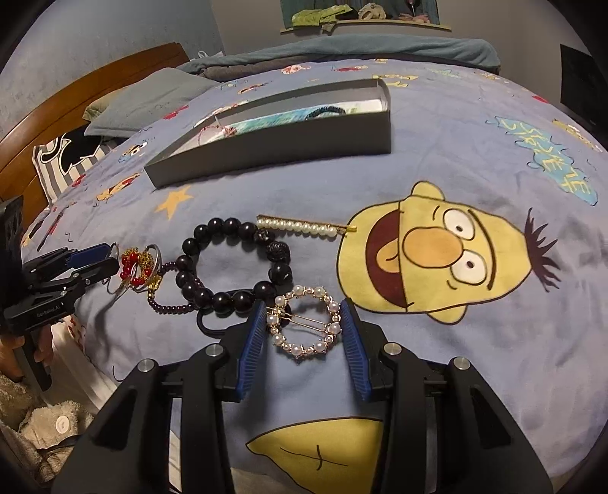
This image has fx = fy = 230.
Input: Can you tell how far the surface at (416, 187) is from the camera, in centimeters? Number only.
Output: 13.6
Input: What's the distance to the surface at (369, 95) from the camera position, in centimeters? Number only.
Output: 27.2
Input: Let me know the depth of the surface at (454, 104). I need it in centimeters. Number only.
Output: 24.5
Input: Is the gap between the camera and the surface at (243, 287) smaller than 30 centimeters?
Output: yes
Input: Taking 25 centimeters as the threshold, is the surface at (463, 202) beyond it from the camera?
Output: no
